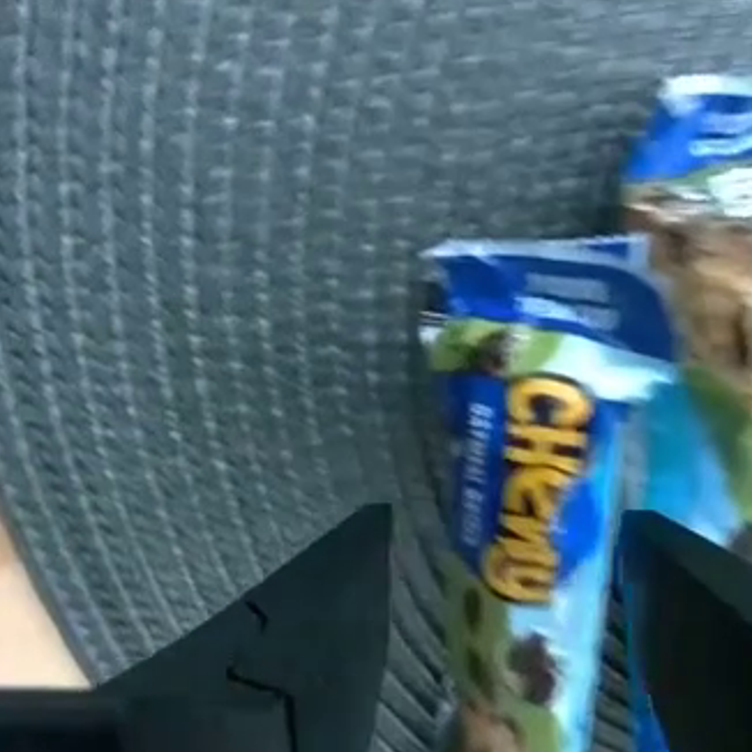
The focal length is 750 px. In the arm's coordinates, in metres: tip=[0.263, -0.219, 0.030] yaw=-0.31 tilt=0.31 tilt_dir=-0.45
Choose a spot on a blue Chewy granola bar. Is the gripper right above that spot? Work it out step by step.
Blue Chewy granola bar: at (522, 568)
Going straight down, the gripper lands at: (522, 545)
Error right in the picture ≈ -0.001 m
Error up in the picture ≈ -0.003 m
Picture right, in the arm's axes = (cos(yaw), sin(yaw)) = (cos(-0.31), sin(-0.31)) = (0.952, -0.305)
Picture up, in the arm's axes = (-sin(yaw), cos(yaw)) = (0.305, 0.952)
Move = error right * picture right + error up * picture up = -0.001 * (0.952, -0.305) + (-0.003) * (0.305, 0.952) = (-0.002, -0.003) m
Target = tip + move = (0.263, -0.219) + (-0.002, -0.003) = (0.261, -0.222) m
Length of the move = sqrt((-0.002)^2 + (-0.003)^2) = 0.004 m
Lined up (within 0.02 m)? 0.004 < 0.02, so yes
